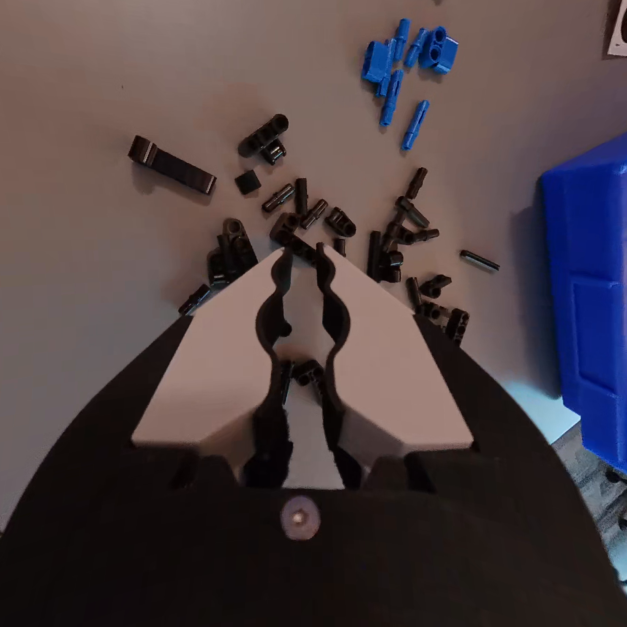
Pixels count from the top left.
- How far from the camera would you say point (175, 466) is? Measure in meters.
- Roughly 0.061 metres
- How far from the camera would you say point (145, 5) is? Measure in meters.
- Roughly 0.110 metres
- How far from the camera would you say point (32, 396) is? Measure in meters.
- Roughly 0.138 metres
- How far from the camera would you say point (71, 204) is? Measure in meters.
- Roughly 0.122 metres
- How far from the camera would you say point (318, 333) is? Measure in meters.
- Roughly 0.182 metres
